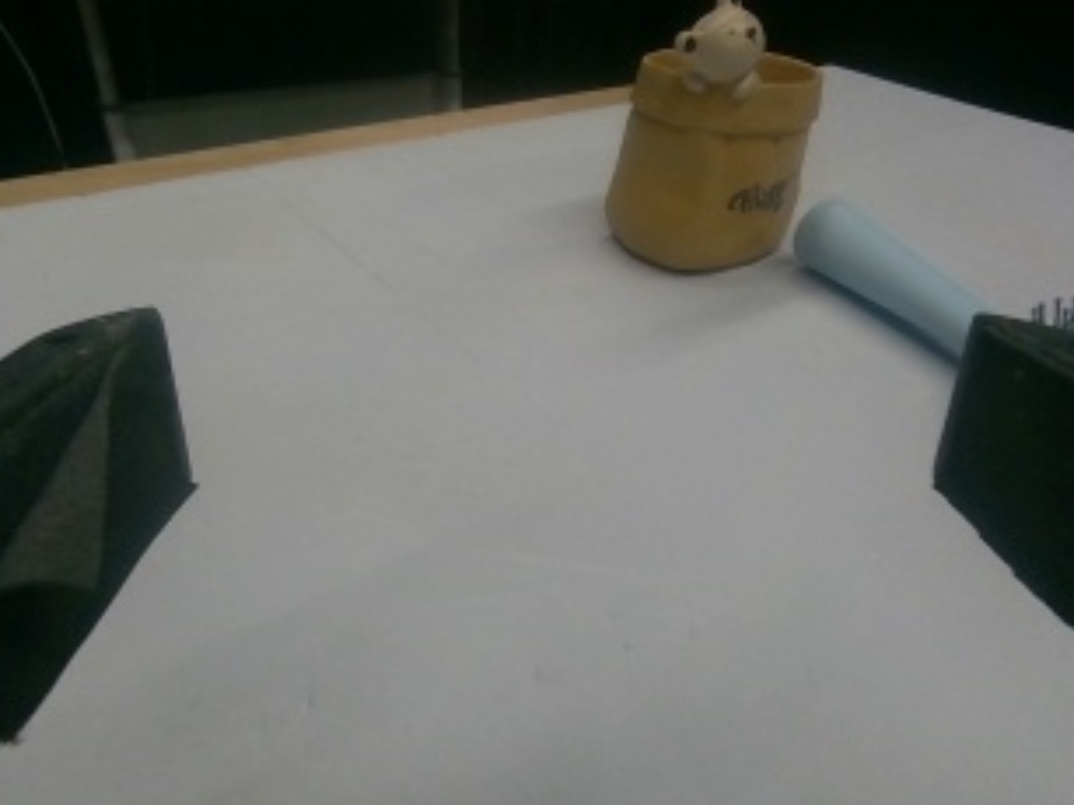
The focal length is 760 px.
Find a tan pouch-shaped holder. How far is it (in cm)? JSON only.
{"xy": [718, 162], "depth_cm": 43.0}
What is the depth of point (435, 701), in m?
0.227
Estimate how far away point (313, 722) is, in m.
0.215
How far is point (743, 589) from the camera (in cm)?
26.7
